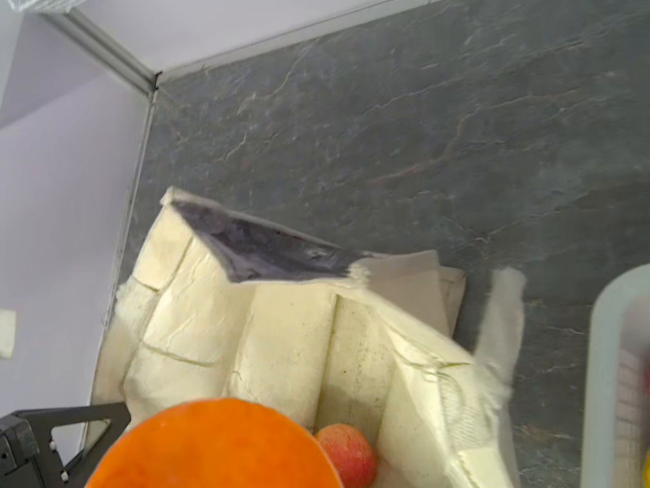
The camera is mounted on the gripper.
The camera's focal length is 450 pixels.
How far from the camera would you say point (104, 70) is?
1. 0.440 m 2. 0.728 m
2
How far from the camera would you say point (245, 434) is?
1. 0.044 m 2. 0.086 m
2
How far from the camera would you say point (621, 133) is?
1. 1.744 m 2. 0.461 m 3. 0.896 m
2
